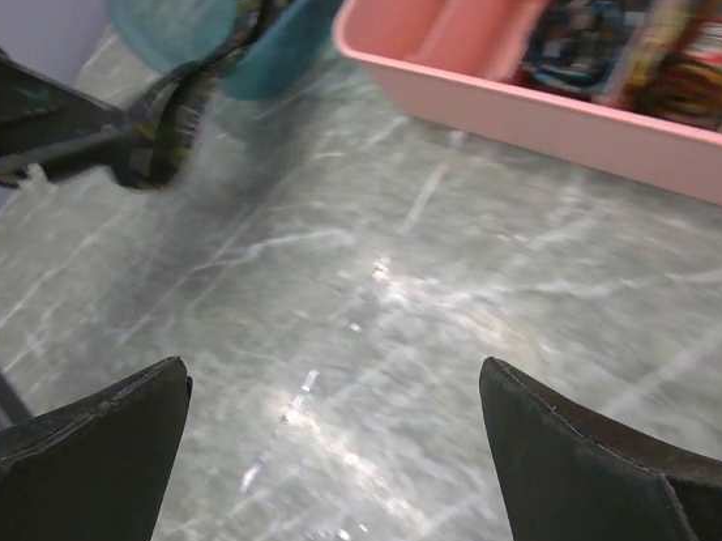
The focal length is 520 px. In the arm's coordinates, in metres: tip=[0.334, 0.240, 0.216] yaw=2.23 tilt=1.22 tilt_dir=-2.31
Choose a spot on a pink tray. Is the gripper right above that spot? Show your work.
Pink tray: at (440, 54)
Spot straight below the gripper: (486, 422)
Offset right in the image ≈ 0.003 m
Offset up in the image ≈ 0.228 m
Image right, in the arm's axes = (cos(yaw), sin(yaw)) = (cos(2.23), sin(2.23)) = (-0.612, 0.790)
Image up, in the arm's axes = (-sin(yaw), cos(yaw)) = (-0.790, -0.612)
Move = offset right × image right + offset up × image up = 0.003 × (-0.612, 0.790) + 0.228 × (-0.790, -0.612) = (-0.182, -0.137) m
Target = tip + move = (0.334, 0.240) + (-0.182, -0.137) = (0.152, 0.103) m
Distance to move = √((-0.182)² + (-0.137)²) = 0.228 m
Lined up (within 0.02 m)? 0.228 ≥ 0.02, so no
